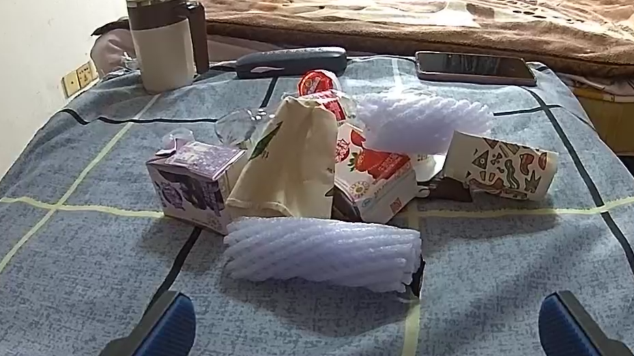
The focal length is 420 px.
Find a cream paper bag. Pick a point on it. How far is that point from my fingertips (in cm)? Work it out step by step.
Where the fingertips would meet: at (364, 284), depth ≈ 13.1 cm
Cream paper bag: at (289, 161), depth ≈ 27.9 cm
Ahead = object depth - fingertip depth = 27.9 - 13.1 = 14.8 cm
Right of the fingertips ≈ -5.1 cm
Down from the fingertips ≈ -4.4 cm
Total distance = √(ahead² + right² + down²) = √(14.8² + (-5.1)² + (-4.4)²) = 16.3 cm
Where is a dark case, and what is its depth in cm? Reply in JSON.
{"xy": [289, 63], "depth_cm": 52.9}
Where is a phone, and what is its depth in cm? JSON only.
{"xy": [474, 67], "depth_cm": 54.3}
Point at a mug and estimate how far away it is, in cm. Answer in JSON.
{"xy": [164, 39], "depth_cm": 47.3}
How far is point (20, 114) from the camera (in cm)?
109.5
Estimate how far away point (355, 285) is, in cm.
22.1
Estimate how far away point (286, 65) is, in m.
0.529
